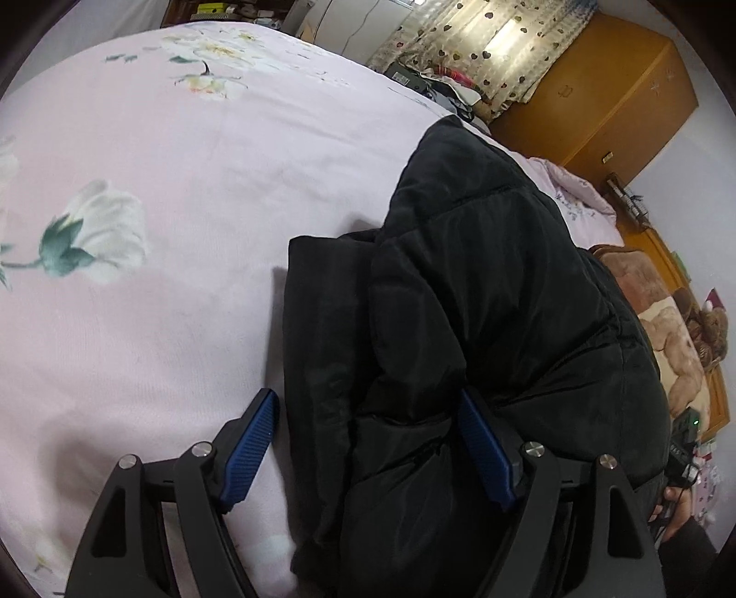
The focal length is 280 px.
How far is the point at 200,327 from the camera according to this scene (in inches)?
3.90

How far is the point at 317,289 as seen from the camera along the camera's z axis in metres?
0.111

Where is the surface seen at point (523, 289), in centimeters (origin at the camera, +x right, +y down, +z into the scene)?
(6.5, -1.1, 10.1)

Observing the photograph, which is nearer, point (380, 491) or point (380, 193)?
point (380, 491)

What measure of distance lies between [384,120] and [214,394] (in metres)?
0.409

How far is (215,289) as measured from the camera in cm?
11.0

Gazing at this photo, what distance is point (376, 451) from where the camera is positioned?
0.295ft

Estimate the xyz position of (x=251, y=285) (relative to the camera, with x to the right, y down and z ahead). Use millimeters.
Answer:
(-50, -14, 120)

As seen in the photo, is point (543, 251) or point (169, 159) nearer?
point (543, 251)

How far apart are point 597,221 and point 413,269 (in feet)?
4.532

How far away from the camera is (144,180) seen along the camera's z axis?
0.345 ft

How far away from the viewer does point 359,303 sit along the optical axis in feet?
0.369

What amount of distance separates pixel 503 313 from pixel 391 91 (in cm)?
69.4

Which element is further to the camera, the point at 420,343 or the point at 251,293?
the point at 251,293

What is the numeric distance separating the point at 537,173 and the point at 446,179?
1364mm

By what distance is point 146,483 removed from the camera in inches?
2.03

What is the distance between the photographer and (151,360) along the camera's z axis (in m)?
0.082

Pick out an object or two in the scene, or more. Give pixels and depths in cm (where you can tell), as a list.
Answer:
- pink floral bedsheet (183, 161): 12.6 cm
- orange wooden wardrobe (612, 96)
- brown plush blanket (671, 340)
- black quilted puffer jacket (483, 299): 10.0 cm
